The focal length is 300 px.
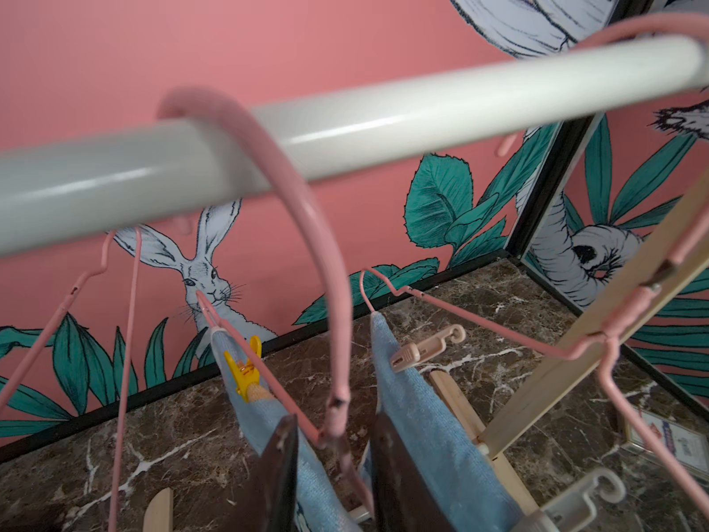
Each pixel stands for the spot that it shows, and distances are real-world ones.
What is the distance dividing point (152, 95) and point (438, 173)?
0.414 metres

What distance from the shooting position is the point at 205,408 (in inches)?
17.56

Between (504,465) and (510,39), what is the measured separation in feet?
1.743

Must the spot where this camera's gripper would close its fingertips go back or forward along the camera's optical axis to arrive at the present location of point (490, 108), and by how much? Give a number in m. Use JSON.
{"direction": "back", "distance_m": 0.039}

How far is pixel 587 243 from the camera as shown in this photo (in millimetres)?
625

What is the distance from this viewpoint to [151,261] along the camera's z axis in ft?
1.195

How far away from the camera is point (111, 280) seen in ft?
1.157

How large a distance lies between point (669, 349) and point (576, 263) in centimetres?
18.6

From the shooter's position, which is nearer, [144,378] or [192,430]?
[192,430]

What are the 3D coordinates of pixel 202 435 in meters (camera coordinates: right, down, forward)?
(-0.224, 0.231, 0.422)

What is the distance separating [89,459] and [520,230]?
2.887 feet

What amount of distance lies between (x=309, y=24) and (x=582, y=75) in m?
0.321

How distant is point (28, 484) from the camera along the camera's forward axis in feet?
1.215

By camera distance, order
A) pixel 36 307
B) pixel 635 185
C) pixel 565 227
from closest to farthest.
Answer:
pixel 36 307 < pixel 635 185 < pixel 565 227

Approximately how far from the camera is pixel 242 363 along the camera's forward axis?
235 mm

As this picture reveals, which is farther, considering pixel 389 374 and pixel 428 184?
pixel 428 184

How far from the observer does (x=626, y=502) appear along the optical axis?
399mm

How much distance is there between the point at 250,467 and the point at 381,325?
0.926 feet

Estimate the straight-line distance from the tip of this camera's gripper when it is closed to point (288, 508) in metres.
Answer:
0.025

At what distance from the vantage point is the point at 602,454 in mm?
433

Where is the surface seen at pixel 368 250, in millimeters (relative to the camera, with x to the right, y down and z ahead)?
(22, -28, 544)

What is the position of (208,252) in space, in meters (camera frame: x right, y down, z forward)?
(-0.203, -0.018, 0.395)

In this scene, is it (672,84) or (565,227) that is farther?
(565,227)

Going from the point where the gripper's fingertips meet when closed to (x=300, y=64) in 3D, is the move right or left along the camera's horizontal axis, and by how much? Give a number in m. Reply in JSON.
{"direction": "left", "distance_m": 0.052}

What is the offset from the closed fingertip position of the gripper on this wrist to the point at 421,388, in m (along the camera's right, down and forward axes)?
(0.061, 0.044, 0.152)

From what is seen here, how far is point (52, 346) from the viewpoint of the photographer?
0.363 meters

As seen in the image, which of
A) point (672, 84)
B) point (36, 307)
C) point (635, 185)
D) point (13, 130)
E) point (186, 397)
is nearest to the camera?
point (672, 84)
